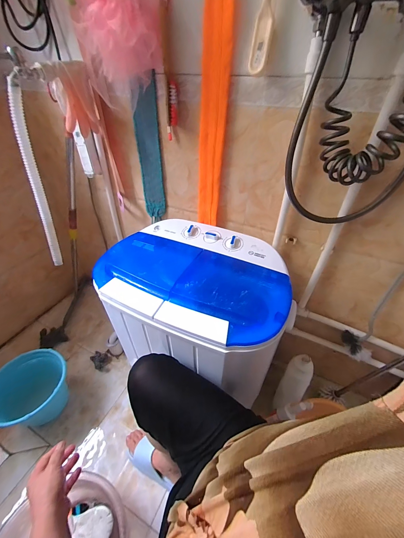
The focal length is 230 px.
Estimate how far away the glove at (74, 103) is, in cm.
61.2
